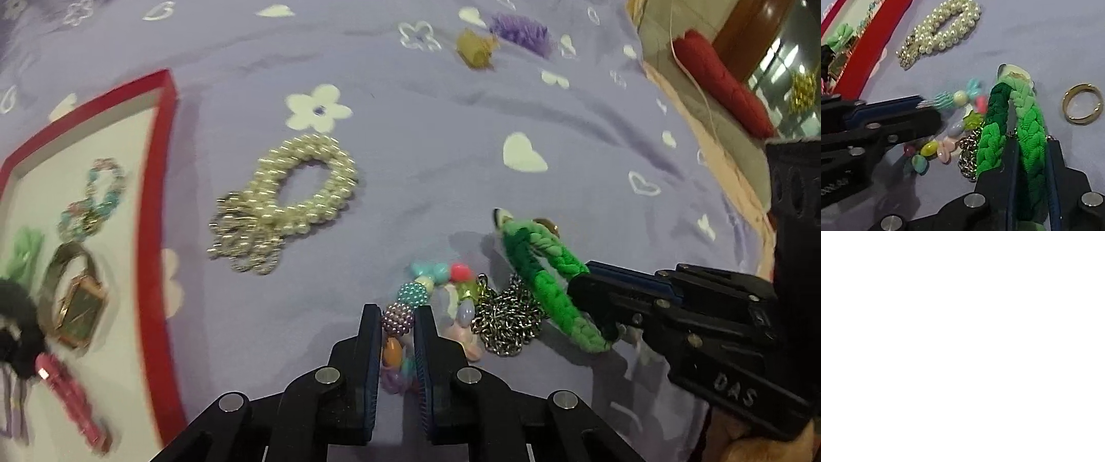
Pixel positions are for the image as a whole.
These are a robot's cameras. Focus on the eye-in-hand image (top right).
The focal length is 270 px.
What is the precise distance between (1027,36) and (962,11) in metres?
0.07

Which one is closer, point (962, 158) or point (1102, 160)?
point (1102, 160)

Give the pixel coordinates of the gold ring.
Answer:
(1083, 104)

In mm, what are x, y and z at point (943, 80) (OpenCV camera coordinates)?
(-15, -26, 204)

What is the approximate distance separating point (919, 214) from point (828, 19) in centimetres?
38.9

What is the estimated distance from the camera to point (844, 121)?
0.17 metres

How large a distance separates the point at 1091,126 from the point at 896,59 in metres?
0.19

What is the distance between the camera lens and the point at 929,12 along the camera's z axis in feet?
0.86

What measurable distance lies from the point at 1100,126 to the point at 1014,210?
0.07m

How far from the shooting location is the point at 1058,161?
0.10m

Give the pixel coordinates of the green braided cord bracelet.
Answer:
(1022, 128)

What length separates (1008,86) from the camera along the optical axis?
146 millimetres

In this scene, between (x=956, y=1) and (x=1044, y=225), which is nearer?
(x=1044, y=225)

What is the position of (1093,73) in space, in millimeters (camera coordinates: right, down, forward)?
(75, -23, 143)

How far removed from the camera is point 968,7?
0.22 meters

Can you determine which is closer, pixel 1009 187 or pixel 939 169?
pixel 1009 187

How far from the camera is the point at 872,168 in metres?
0.13

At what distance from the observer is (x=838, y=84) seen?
0.24m

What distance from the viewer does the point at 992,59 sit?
187 millimetres
